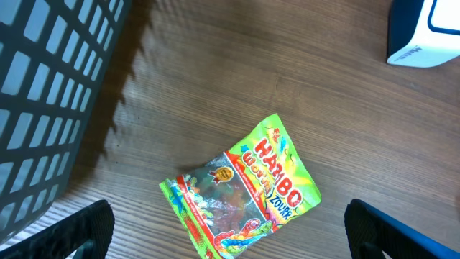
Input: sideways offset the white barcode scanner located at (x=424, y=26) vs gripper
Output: 25.0 centimeters to the right
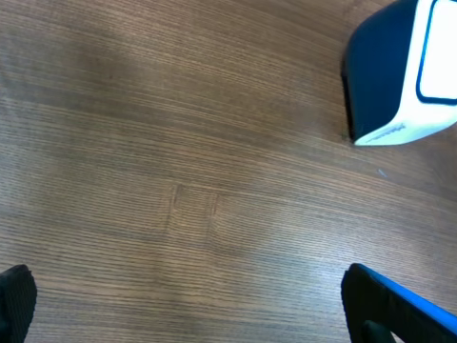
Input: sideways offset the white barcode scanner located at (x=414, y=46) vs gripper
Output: 18.1 centimeters to the right
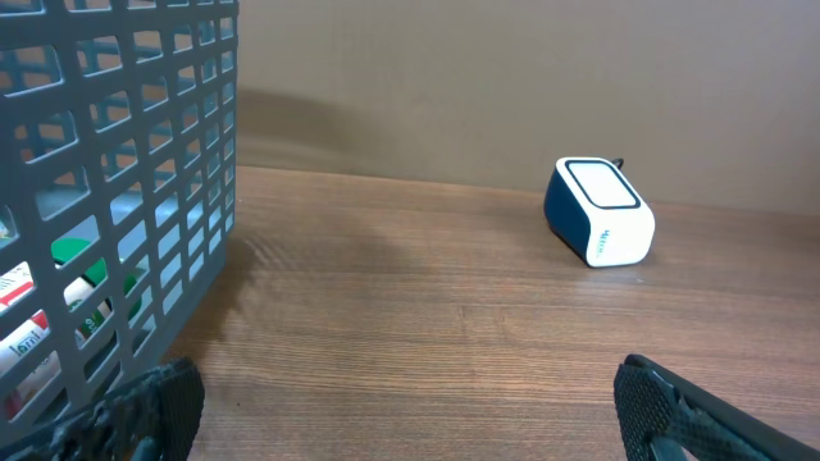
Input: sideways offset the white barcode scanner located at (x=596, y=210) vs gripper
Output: 20.2 centimeters to the right
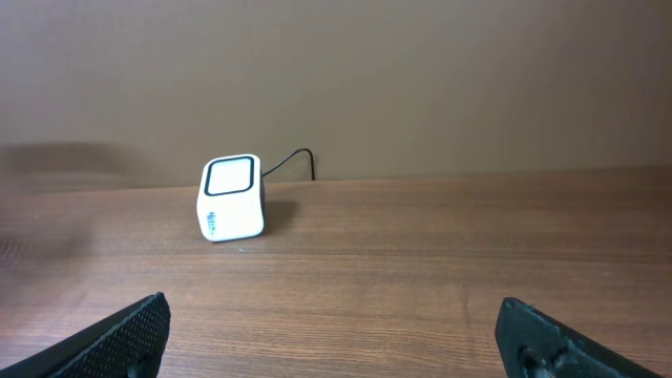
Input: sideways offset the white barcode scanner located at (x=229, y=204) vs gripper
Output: 14.6 centimeters to the left
